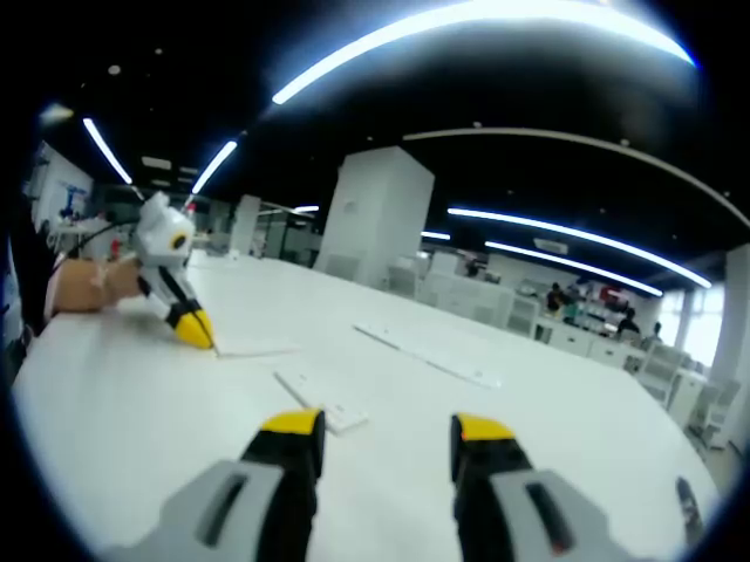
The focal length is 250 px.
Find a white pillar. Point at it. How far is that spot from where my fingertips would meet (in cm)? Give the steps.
Where the fingertips would meet: pixel (403, 396), depth ~ 12.8 cm
White pillar: pixel (383, 187), depth ~ 294.7 cm
Forward = object depth - fingertip depth = 294.7 - 12.8 = 281.9 cm
Right of the fingertips ~ 0.2 cm
Down from the fingertips ~ -144.7 cm
Straight-line distance = sqrt(forward**2 + right**2 + down**2) = sqrt(281.9**2 + 0.2**2 + (-144.7)**2) = 316.9 cm
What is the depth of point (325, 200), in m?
4.47
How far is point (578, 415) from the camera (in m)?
0.23
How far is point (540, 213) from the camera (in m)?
3.68
